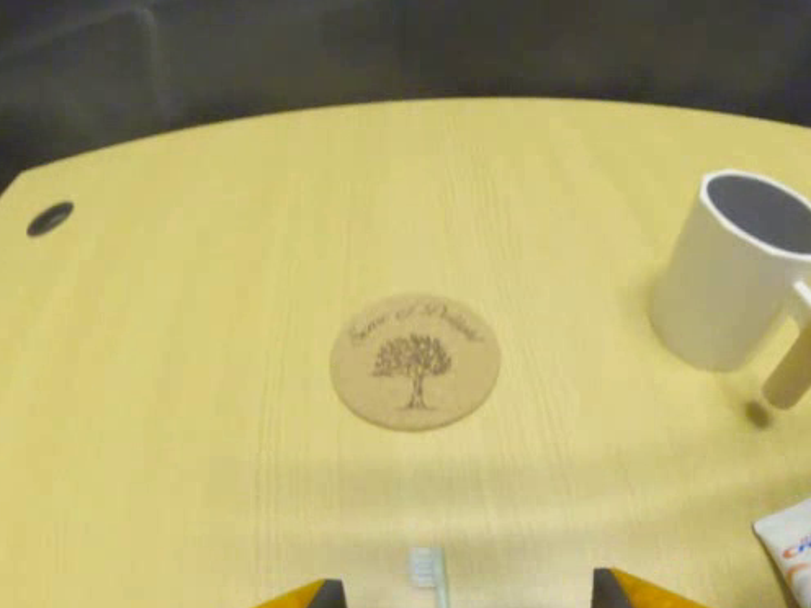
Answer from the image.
Prompt: To give the cup @ x=751, y=259 more sideways clearance from the toothbrush @ x=430, y=574, which way should the cup @ x=751, y=259 be slid in the image, right or left?
Response: right

Prompt: Would choosing the toothbrush @ x=430, y=574 be an error if the request was for whichever of the toothbrush @ x=430, y=574 and the toothpaste tube @ x=808, y=533 is further left in the image?
Response: no

Prompt: Scanning the photo bottom row first and moving up, which gets encountered later, the cup @ x=751, y=259 or the toothbrush @ x=430, y=574?
Response: the cup

